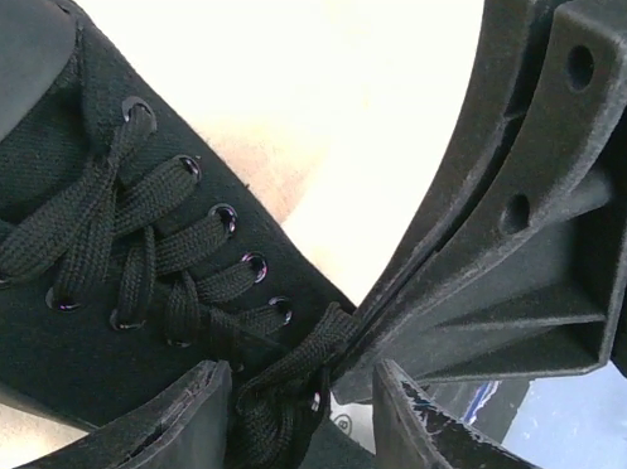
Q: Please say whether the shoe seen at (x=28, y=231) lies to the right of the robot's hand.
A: no
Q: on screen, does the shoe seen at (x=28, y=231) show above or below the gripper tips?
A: above
